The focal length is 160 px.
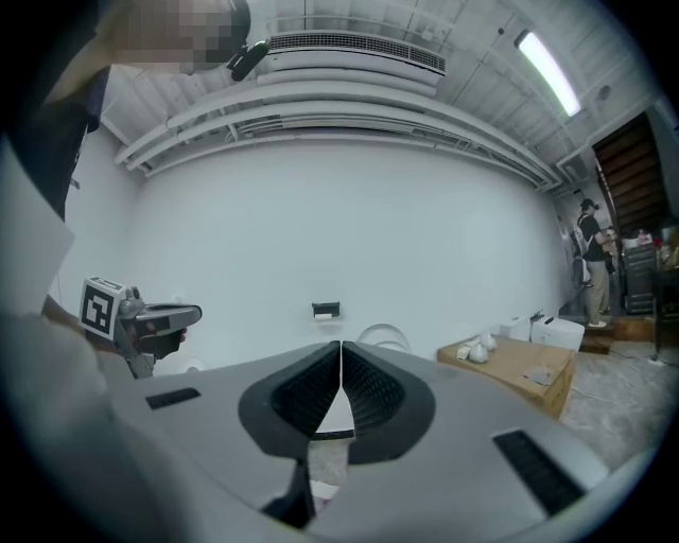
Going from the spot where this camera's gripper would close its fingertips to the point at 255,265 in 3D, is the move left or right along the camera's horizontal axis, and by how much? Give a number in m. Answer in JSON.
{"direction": "left", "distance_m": 0.633}

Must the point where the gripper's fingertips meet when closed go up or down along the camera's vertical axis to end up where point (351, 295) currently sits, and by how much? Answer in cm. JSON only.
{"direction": "down", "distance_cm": 14.6}

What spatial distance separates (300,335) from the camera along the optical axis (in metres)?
1.04

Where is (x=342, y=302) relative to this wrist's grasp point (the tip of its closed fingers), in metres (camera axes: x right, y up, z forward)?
(0.009, -0.196, 0.991)

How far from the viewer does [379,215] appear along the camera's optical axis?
123.5 centimetres

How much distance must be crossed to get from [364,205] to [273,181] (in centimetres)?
80.9

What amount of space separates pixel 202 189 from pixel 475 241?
2712 millimetres

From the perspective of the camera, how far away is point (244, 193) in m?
1.19

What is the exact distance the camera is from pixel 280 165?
1.25 meters

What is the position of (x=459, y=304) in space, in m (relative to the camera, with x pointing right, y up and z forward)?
(1.003, -0.321, 1.164)

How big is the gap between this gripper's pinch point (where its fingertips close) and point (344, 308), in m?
1.01

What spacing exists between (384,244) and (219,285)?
4.318ft

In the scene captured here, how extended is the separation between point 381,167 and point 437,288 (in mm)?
1191

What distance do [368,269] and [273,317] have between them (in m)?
0.76

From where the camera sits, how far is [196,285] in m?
1.03

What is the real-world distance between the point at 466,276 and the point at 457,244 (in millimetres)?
295

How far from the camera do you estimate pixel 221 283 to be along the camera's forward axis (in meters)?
1.05

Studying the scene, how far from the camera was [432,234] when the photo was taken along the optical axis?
4.088 feet

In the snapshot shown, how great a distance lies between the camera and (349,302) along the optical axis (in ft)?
3.62

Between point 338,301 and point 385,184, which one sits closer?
point 338,301

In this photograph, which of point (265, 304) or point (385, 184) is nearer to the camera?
point (265, 304)

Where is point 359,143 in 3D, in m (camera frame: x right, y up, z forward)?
(0.172, 1.234, 1.362)

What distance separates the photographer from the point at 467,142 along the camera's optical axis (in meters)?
1.33

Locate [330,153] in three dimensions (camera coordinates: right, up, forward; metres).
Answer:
(-0.107, 1.070, 1.314)

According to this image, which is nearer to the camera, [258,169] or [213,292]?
[213,292]
